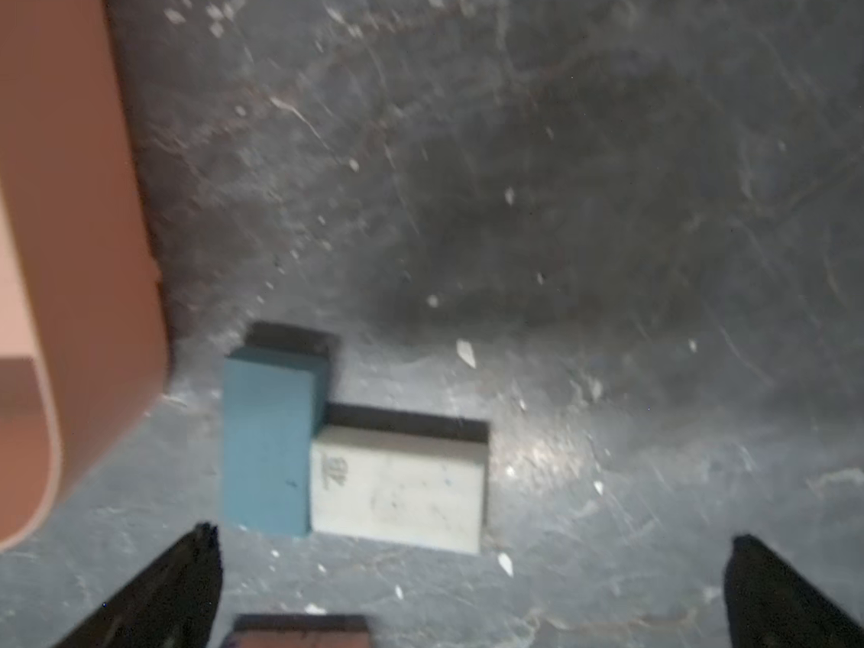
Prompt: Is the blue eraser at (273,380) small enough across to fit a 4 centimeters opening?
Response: yes

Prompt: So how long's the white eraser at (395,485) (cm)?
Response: around 4.5 centimeters

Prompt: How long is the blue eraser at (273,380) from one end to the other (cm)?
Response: around 4.7 centimeters

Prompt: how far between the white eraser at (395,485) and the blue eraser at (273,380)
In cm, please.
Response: around 3.9 centimeters

